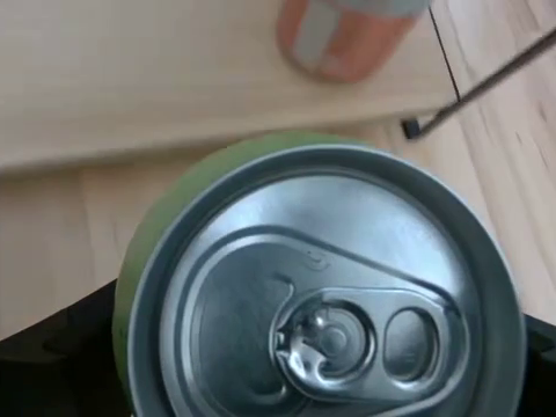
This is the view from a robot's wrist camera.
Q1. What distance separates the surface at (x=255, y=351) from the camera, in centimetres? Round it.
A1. 6 centimetres

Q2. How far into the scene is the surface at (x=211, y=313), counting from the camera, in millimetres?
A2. 61 millimetres

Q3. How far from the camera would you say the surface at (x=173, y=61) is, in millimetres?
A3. 204 millimetres

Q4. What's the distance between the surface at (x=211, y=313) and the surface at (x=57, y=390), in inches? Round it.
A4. 1 inch

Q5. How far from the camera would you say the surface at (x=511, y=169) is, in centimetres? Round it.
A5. 28 centimetres

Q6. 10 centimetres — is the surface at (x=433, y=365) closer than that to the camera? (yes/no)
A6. yes

